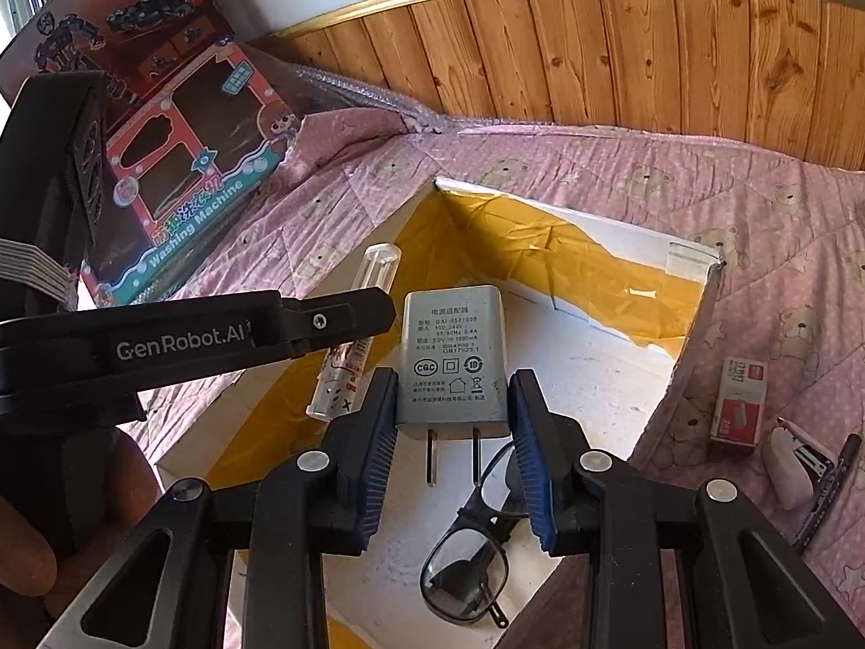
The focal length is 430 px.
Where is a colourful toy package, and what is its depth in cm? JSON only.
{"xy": [196, 126], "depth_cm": 61.1}
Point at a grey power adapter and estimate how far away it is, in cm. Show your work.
Position in the image: (454, 343)
Edges: (400, 388), (506, 382)
Size in the image = sqrt((506 - 400)**2 + (388 - 382)**2) = 106 px
Actual size ~ 2.9 cm
Distance from the camera = focal length * actual size / size in the image = 430 * 2.9 / 106 = 11.8 cm
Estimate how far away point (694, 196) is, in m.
0.408
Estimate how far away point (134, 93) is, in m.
0.572
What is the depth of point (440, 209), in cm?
34.9
